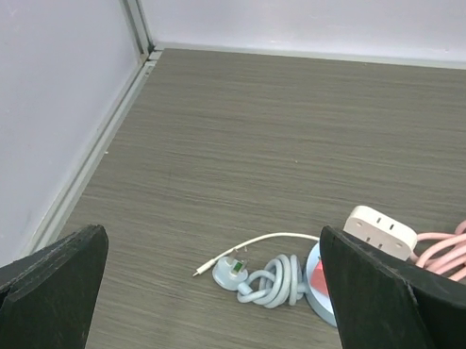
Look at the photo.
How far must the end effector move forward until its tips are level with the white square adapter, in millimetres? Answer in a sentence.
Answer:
The white square adapter is 111 millimetres ahead.
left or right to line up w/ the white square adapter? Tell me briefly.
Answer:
Right, that's it.
